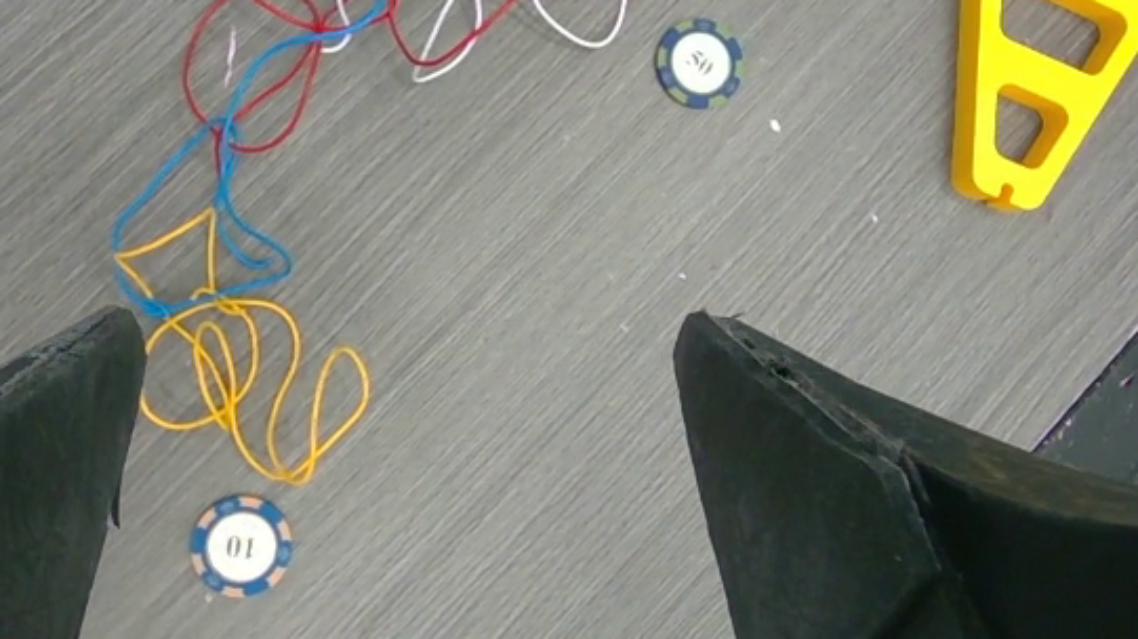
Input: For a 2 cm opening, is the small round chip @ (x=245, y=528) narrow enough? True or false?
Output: False
